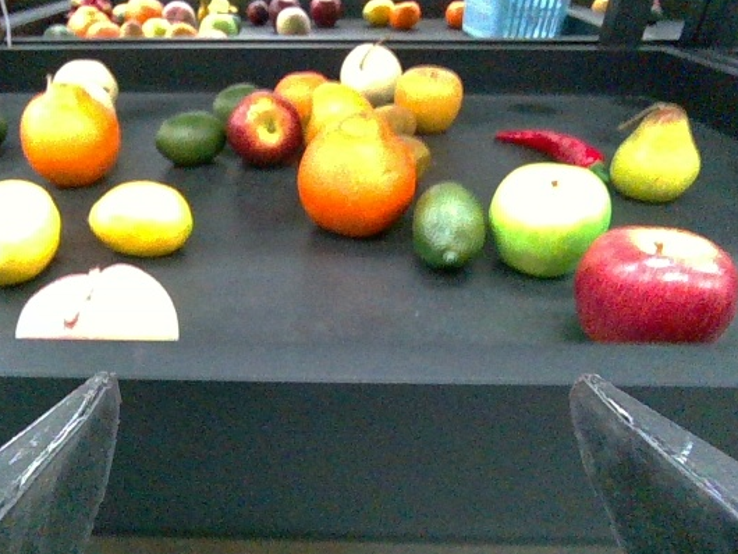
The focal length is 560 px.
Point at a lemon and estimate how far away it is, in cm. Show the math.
Location: (138, 217)
Edges: (88, 218), (192, 218)
Span in pixels = 192 - 88 = 104 px
Physical span ≈ 8.2 cm
Depth = focal length * physical span / span in pixels = 560 * 8.2 / 104 = 44.2 cm
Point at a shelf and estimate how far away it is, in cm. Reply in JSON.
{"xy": [309, 299], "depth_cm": 40.3}
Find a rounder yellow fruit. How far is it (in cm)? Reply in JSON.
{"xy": [10, 228], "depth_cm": 39.0}
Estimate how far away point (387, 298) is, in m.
0.401
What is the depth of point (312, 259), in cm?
44.8
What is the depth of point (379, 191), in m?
0.450
